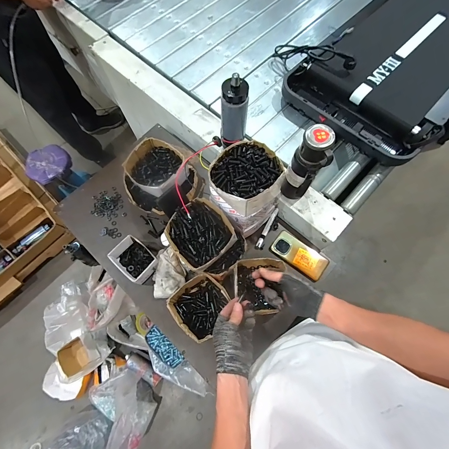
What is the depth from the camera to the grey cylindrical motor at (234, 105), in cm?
67.5
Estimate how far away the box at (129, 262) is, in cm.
69.7
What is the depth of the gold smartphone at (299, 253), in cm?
70.6
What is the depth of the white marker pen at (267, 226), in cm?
73.5
